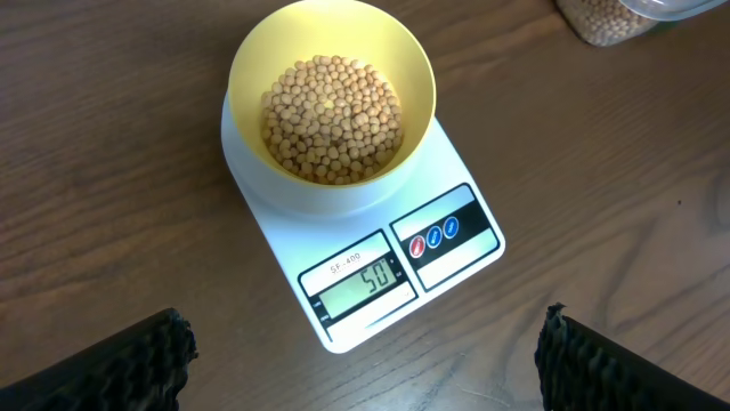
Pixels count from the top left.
How far is the bowl near (248, 59) from my fingertips?
(A) 4.3 cm (B) 8.8 cm (C) 18.0 cm
C
How far is the scale near (286, 223) from my fingertips?
(A) 16.6 cm (B) 29.8 cm (C) 53.7 cm
A
